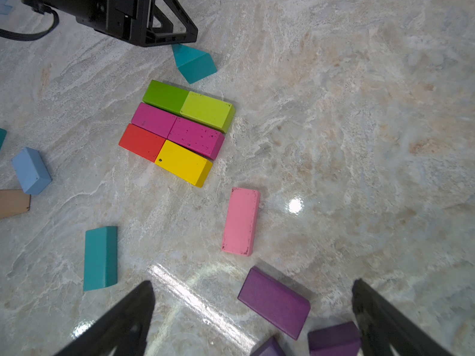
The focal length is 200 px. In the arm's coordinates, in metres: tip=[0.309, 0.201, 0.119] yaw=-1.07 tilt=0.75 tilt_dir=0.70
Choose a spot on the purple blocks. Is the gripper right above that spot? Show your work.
Purple blocks: pixel (273, 301)
Spot straight below the gripper: (277, 262)
Offset right in the picture ≈ -0.002 m
Offset up in the picture ≈ -0.029 m
Picture right, in the arm's axes = (cos(yaw), sin(yaw)) = (cos(-1.07), sin(-1.07)) = (0.480, -0.877)
Picture up, in the arm's axes = (-sin(yaw), cos(yaw)) = (0.877, 0.480)
Move = offset right * picture right + offset up * picture up = -0.002 * (0.480, -0.877) + (-0.029) * (0.877, 0.480) = (-0.026, -0.012) m
Goal = tip + move = (0.309, 0.201) + (-0.026, -0.012) = (0.283, 0.189) m
Distance to move = sqrt((-0.026)^2 + (-0.012)^2) = 0.029 m
Lined up (within 0.02 m)? 0.029 >= 0.02, so no
